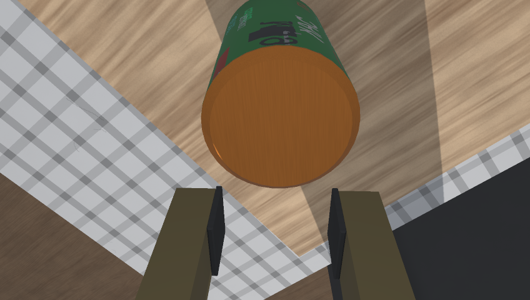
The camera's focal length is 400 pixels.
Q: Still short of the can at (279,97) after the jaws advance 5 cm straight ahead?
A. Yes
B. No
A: B. No
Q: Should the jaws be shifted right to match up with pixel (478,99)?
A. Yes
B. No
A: A. Yes
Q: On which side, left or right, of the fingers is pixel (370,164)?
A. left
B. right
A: B. right
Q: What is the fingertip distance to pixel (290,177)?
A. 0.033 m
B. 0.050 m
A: A. 0.033 m
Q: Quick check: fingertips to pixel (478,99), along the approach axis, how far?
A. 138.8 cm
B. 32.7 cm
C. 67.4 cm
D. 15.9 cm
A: D. 15.9 cm
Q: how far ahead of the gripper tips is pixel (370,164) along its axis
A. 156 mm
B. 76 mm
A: A. 156 mm
